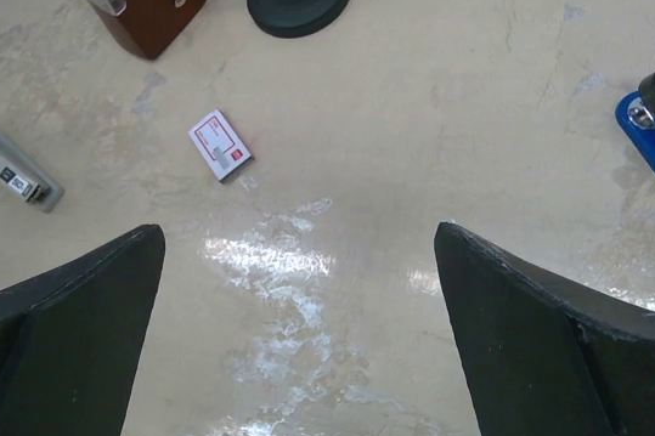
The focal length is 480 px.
<question>What's the distance from my viewpoint to the white box?</question>
<answer>about 46.6 cm</answer>
<question>How wide does the white box measure?</question>
<answer>about 3.8 cm</answer>
